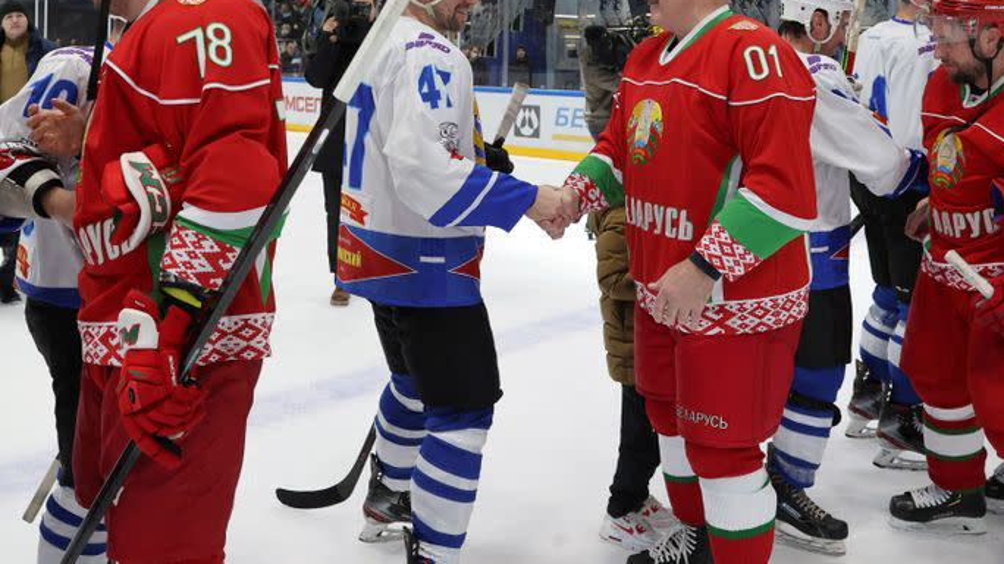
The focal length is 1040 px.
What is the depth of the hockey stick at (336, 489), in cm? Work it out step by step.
Opposite edges: (277, 499), (376, 433)
Physical size ~ 35.2 cm
Size in pixels = sqrt((376 - 277)**2 + (499 - 433)**2) = 119 px
Distance = focal length * physical size / size in pixels = 1040 * 35.2 / 119 = 307.6 cm
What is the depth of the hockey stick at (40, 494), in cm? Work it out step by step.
Opposite edges: (59, 460), (24, 522)
Physical size ~ 17.6 cm
Size in pixels = sqrt((59 - 24)**2 + (522 - 460)**2) = 71 px
Distance = focal length * physical size / size in pixels = 1040 * 17.6 / 71 = 257.8 cm
